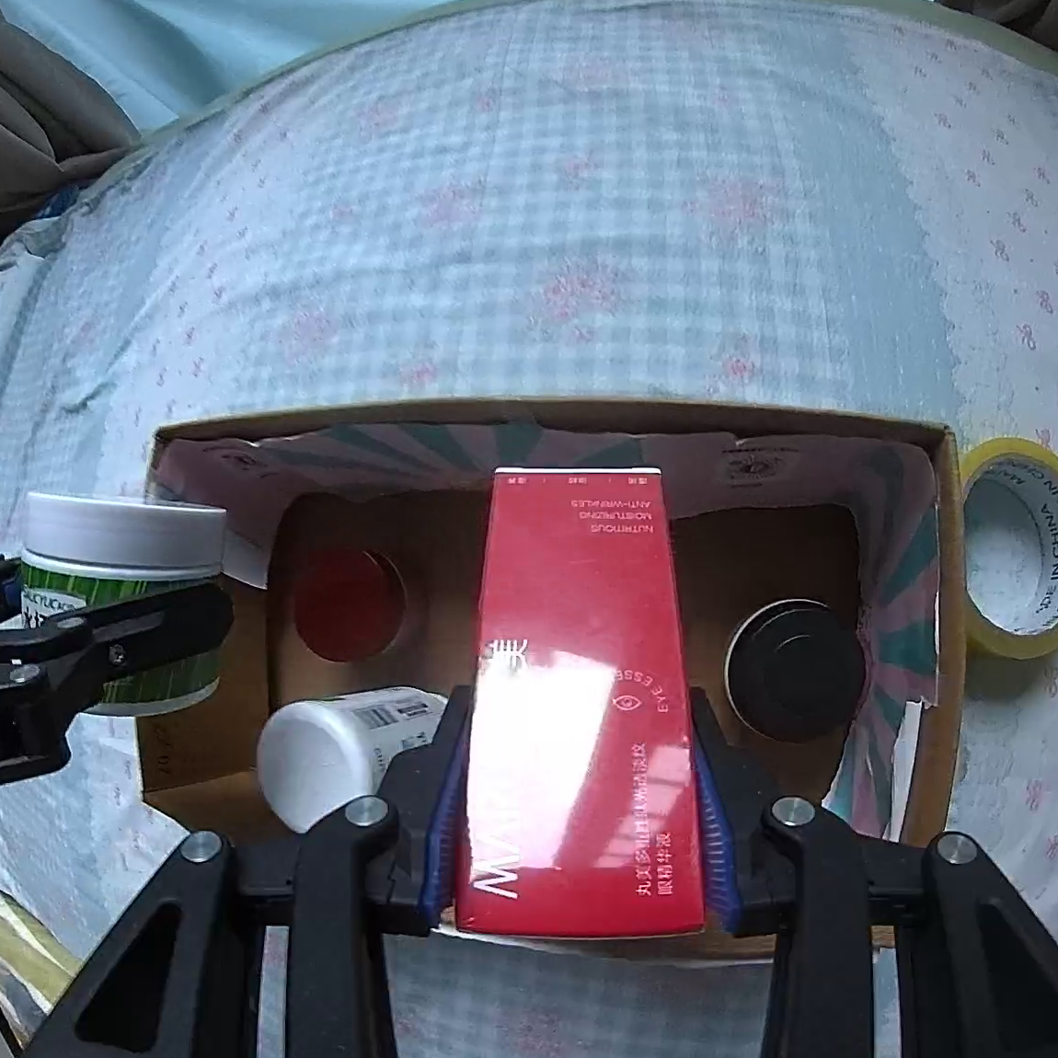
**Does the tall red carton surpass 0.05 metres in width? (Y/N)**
N

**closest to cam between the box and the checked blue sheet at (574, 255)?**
box

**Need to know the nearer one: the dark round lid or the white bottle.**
white bottle

